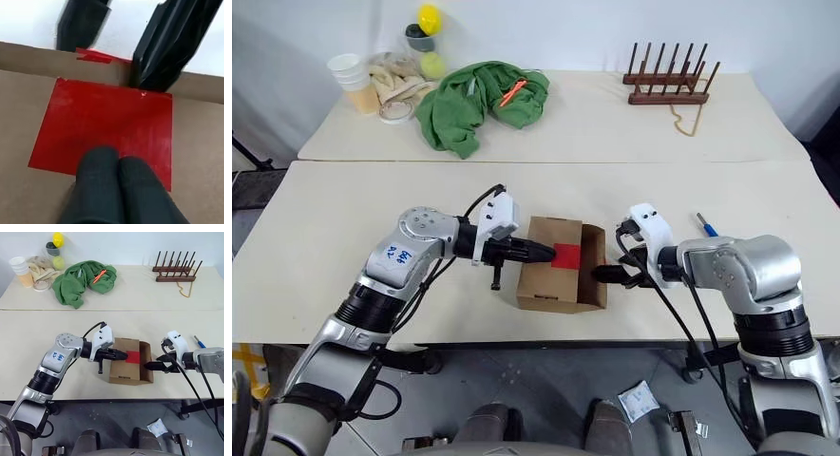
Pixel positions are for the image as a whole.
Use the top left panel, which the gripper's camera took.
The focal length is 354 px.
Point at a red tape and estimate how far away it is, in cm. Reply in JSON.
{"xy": [104, 119], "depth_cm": 12.9}
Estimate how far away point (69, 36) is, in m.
0.216
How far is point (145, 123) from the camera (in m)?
0.128
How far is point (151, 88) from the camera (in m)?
0.164
